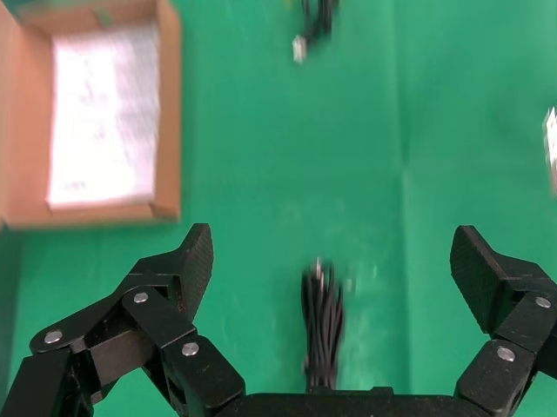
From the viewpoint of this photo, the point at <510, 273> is 0.114m away.
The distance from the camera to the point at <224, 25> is 0.436m.
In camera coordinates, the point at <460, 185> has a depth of 0.346m.
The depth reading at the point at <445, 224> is 0.346m.
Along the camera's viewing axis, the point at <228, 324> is 0.387m out.
